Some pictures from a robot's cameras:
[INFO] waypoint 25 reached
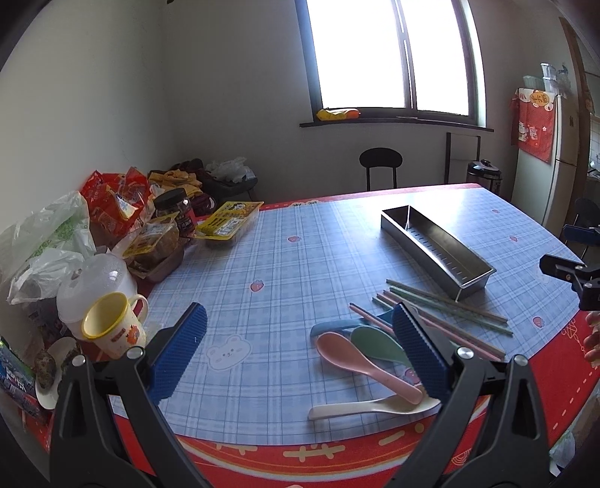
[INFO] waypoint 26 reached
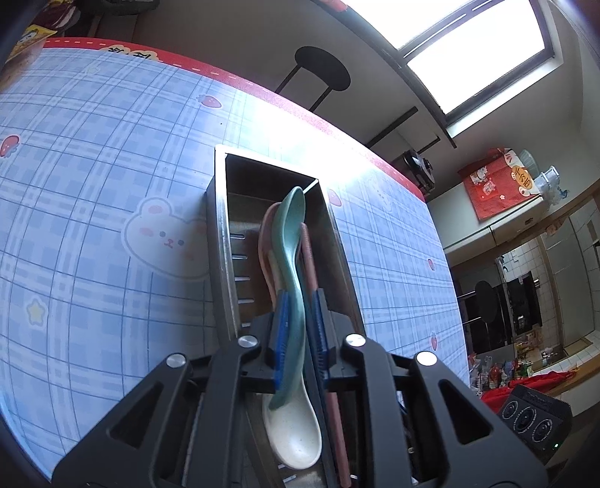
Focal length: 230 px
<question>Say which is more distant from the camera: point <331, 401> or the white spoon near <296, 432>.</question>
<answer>Point <331, 401>.</answer>
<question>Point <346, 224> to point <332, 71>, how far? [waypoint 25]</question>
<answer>1203 millimetres.</answer>
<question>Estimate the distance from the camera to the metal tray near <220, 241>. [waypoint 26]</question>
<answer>114 millimetres.</answer>
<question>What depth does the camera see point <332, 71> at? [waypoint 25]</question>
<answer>1172 millimetres.</answer>
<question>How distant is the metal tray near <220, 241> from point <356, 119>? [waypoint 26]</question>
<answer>1279 millimetres.</answer>
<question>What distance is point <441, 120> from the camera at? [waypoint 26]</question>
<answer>1208 millimetres.</answer>
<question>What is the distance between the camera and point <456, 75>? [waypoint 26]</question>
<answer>919 millimetres.</answer>
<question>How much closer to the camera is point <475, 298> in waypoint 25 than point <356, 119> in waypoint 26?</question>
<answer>850 millimetres.</answer>
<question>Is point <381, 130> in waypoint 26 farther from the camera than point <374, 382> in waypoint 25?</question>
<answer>Yep.</answer>
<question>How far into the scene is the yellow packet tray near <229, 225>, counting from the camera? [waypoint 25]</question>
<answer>531 millimetres.</answer>
